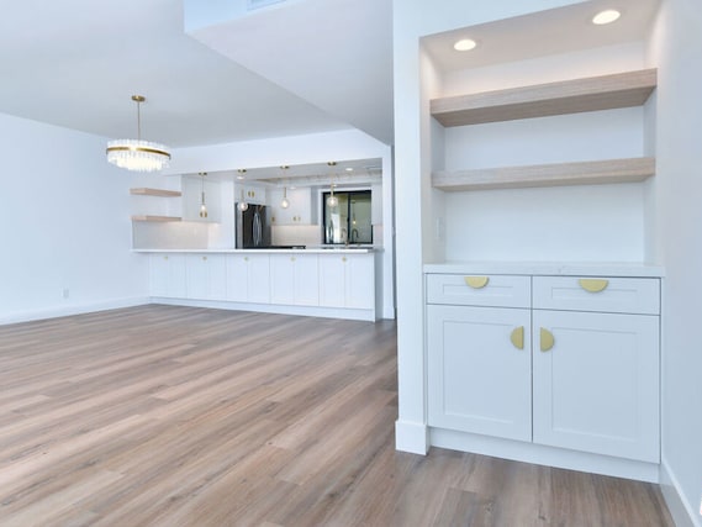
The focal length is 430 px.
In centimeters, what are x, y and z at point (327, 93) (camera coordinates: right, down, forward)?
(-20, -145, 368)

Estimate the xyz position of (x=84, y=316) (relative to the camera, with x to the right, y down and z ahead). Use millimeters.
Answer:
(-3680, 735, 6092)

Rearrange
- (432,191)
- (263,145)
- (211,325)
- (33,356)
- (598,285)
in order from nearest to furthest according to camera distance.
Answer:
(598,285) → (432,191) → (33,356) → (211,325) → (263,145)

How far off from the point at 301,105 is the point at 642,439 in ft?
14.1

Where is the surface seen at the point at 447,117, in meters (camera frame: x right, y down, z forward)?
(0.50, -0.76, 2.23)

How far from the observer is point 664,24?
1670 millimetres

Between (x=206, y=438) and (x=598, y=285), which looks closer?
(x=598, y=285)

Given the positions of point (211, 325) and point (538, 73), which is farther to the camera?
point (211, 325)

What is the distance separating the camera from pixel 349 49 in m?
2.85

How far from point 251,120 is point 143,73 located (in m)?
1.57

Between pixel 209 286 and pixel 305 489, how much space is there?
544 cm

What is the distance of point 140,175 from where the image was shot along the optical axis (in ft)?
23.4

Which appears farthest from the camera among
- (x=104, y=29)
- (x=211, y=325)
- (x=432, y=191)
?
(x=211, y=325)

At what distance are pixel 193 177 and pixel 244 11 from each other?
557 centimetres

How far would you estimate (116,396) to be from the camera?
2.87m

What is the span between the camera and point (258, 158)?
6456 mm

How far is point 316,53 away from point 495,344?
218cm

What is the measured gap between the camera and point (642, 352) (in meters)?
1.70

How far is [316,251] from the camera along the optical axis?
5.82 meters

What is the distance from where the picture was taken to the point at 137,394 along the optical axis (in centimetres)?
291

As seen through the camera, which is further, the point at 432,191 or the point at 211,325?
the point at 211,325

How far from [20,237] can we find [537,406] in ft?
20.8

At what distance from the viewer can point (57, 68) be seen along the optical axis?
3.95 m
